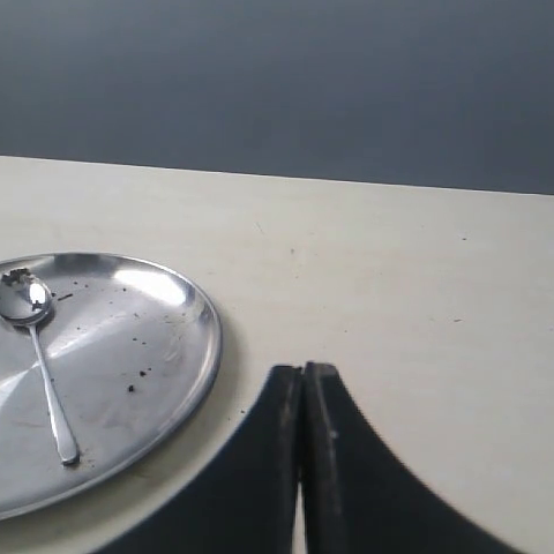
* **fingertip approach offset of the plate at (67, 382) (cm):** 22.1
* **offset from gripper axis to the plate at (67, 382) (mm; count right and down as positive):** -153, 139
